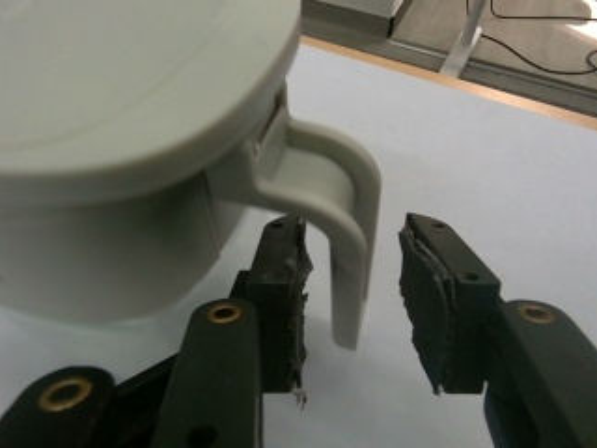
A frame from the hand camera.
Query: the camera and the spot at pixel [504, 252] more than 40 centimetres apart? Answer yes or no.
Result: No.
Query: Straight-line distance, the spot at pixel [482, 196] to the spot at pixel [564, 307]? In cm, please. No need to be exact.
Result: Around 6 centimetres.
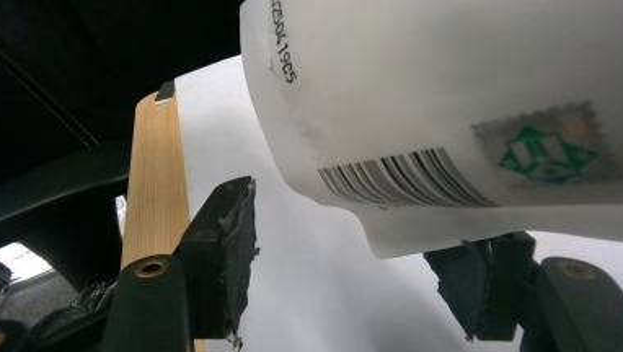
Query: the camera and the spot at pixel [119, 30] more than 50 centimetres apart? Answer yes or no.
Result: Yes.
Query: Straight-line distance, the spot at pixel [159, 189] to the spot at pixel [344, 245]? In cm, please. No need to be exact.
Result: Around 15 centimetres.
